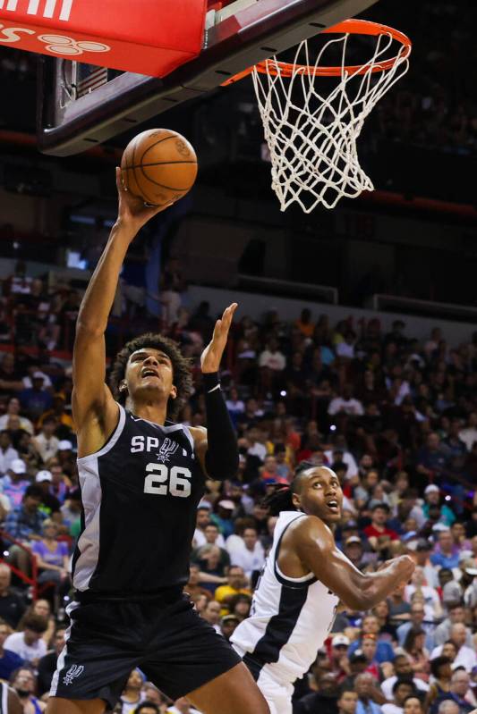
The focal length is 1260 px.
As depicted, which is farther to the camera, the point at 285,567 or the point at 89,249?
the point at 89,249

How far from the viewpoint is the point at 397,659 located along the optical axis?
9992 millimetres

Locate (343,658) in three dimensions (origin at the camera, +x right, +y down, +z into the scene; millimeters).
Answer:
(816, 2350, 9781)

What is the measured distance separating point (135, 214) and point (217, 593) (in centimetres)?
643

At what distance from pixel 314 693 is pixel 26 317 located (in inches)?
334

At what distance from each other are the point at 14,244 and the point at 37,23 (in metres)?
14.7

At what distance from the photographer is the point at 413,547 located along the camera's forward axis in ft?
41.3

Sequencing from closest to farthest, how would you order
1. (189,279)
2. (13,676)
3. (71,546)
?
1. (13,676)
2. (71,546)
3. (189,279)

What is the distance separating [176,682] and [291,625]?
3.68 ft

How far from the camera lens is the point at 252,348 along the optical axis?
17.7 m

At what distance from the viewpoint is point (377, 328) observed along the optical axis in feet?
64.6

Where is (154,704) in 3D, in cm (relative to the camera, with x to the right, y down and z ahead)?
(-55, 226, 816)

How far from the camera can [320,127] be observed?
20.5 feet

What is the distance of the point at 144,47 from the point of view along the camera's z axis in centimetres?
482

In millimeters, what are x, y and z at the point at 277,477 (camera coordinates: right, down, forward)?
(415, 1272, 13219)

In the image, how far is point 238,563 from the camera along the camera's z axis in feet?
37.5

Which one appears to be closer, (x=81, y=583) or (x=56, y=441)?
(x=81, y=583)

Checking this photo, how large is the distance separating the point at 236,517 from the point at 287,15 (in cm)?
834

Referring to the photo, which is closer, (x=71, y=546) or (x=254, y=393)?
(x=71, y=546)

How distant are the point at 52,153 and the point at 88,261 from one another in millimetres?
13329

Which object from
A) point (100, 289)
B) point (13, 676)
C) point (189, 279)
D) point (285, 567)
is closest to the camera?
point (100, 289)

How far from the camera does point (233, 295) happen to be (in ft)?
65.8

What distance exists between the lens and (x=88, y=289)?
4.51m
